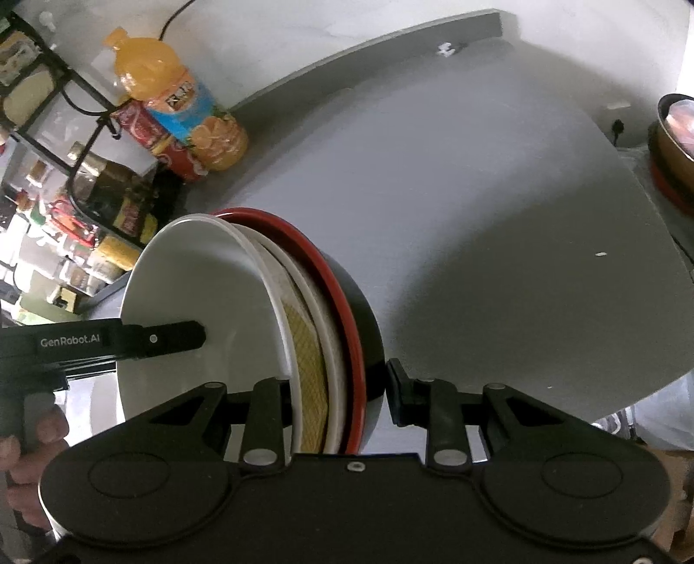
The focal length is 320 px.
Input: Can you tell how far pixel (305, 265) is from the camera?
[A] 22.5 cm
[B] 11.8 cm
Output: B
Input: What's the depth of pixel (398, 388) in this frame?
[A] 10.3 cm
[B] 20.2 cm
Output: A
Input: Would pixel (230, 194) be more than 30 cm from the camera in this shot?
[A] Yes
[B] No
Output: A
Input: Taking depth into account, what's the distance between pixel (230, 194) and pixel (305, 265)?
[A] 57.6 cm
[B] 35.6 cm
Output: B
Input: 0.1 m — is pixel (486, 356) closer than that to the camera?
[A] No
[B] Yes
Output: A
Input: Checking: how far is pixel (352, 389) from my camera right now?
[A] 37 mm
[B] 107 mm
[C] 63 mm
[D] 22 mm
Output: B
